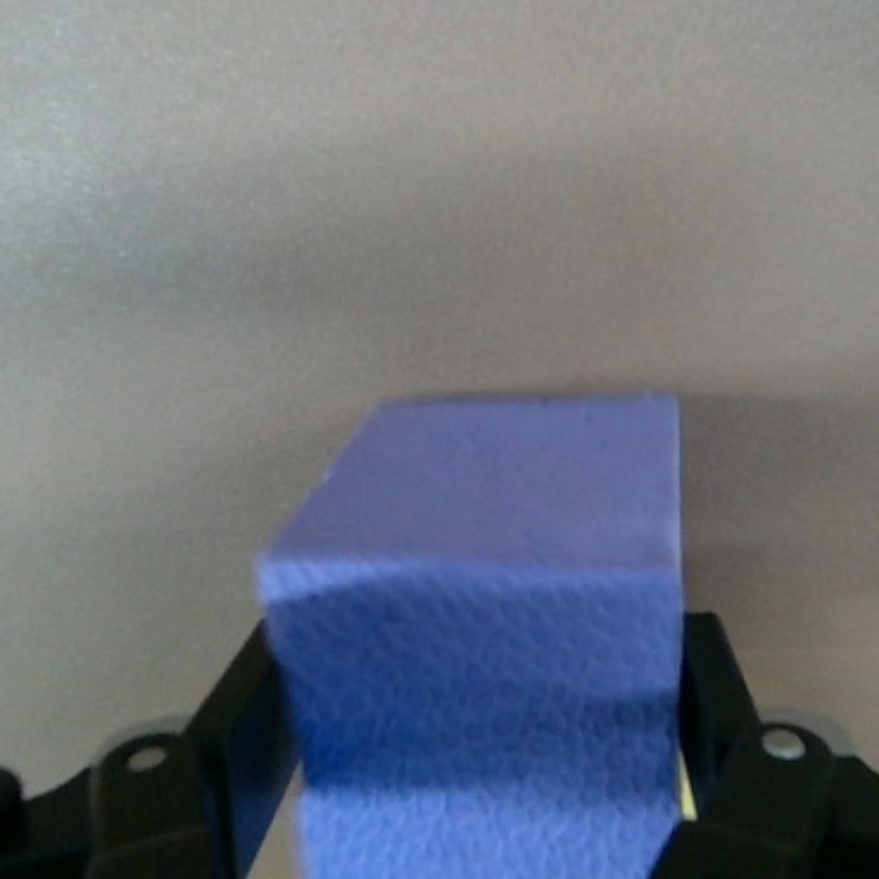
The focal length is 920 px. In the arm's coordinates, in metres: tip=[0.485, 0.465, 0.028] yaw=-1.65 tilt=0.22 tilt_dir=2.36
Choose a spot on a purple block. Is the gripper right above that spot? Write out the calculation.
Purple block: pixel (476, 587)
Spot straight below the gripper: (491, 647)
Error right in the image ≈ 0.004 m
Error up in the image ≈ 0.032 m
Image right, in the arm's axes = (cos(yaw), sin(yaw)) = (cos(-1.65), sin(-1.65)) = (-0.079, -0.997)
Image up, in the arm's axes = (-sin(yaw), cos(yaw)) = (0.997, -0.079)
Move = error right × image right + error up × image up = 0.004 × (-0.079, -0.997) + 0.032 × (0.997, -0.079) = (0.032, -0.007) m
Goal = tip + move = (0.485, 0.465) + (0.032, -0.007) = (0.517, 0.458) m
Distance to move = √(0.032² + (-0.007)²) = 0.033 m
Lined up (within 0.02 m)? 0.033 ≥ 0.02, so no
